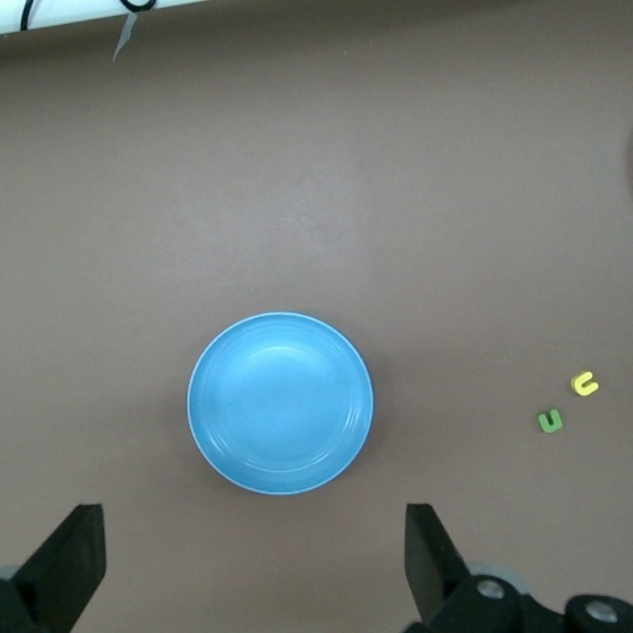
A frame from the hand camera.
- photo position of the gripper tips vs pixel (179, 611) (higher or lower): Higher.
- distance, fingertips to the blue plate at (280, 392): 40.0 centimetres.
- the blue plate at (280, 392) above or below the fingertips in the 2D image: Above.
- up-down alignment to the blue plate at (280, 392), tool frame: Down: 5.0 centimetres.
